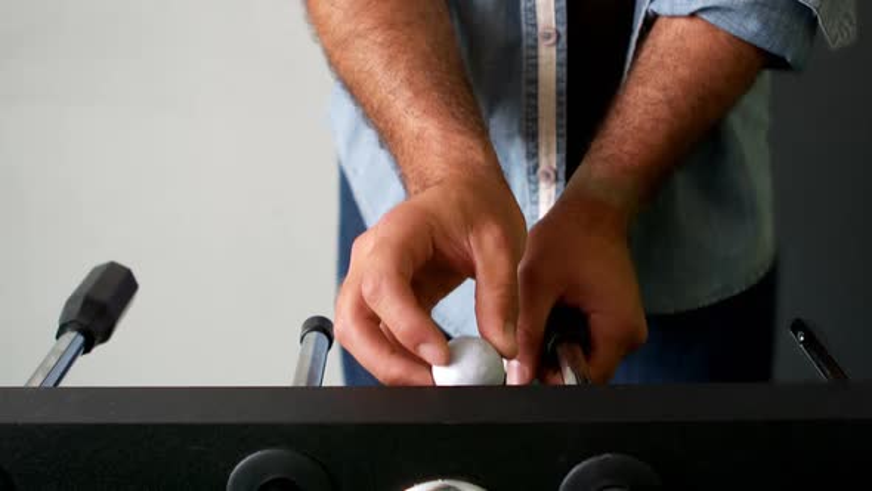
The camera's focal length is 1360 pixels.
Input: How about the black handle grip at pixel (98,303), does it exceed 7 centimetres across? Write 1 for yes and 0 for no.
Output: 0
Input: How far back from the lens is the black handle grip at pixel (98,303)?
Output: About 85.0 centimetres from the camera.
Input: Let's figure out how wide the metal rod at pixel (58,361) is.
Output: Maybe 1.5 centimetres.
